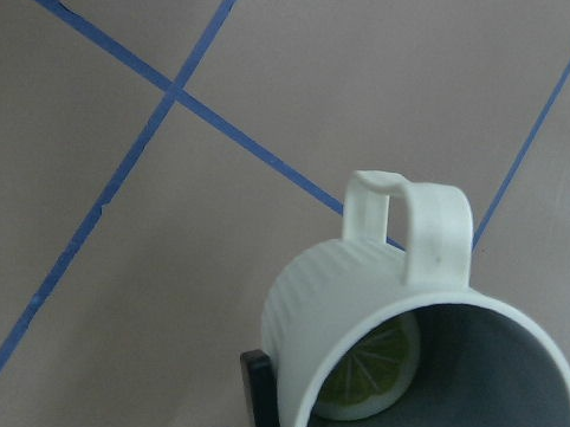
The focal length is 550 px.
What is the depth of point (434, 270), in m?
0.188
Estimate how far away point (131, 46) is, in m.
0.405
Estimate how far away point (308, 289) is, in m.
0.220
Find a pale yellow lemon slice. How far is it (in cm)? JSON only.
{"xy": [368, 371], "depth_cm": 24.4}
